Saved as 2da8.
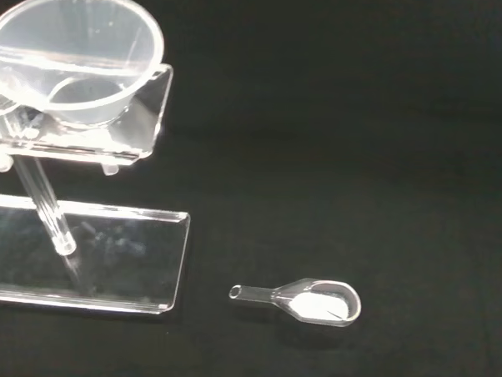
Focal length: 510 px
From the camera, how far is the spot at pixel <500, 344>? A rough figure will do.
41 cm.
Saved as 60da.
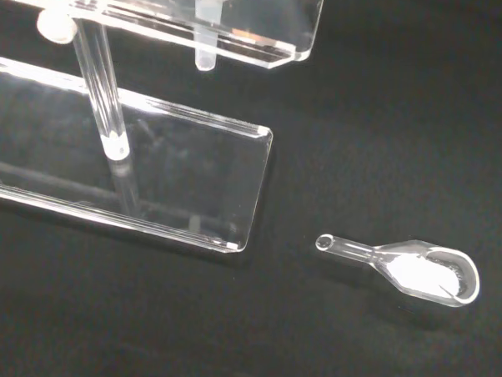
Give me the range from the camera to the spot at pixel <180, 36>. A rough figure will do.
18 cm.
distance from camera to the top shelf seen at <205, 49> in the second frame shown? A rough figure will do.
18 cm.
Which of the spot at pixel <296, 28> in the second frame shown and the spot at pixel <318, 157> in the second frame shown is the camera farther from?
The spot at pixel <318, 157> in the second frame shown.
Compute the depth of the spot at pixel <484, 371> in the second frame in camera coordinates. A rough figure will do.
32 cm.
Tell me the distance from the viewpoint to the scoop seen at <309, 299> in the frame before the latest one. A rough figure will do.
42 cm.
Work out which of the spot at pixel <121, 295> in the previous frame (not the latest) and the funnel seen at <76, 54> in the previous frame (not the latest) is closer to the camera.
The funnel seen at <76, 54> in the previous frame (not the latest).
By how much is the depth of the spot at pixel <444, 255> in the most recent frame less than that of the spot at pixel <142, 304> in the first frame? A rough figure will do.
9 cm.
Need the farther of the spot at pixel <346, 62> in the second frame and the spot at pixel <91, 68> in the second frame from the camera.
The spot at pixel <346, 62> in the second frame.
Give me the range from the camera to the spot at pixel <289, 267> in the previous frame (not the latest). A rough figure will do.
45 cm.
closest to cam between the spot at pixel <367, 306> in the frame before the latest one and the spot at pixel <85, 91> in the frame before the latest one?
The spot at pixel <85, 91> in the frame before the latest one.
